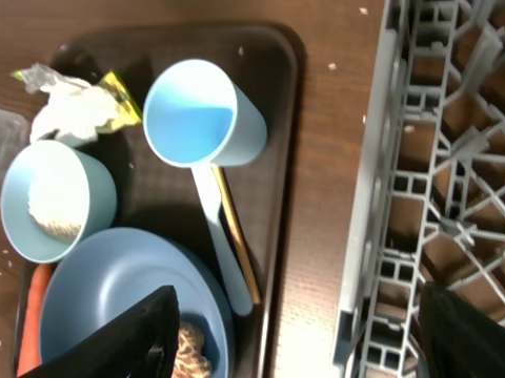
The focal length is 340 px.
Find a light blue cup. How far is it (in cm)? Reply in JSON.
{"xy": [48, 159], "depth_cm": 34.9}
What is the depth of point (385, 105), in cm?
19.1
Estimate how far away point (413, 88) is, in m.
0.265
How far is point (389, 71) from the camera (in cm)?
19.1
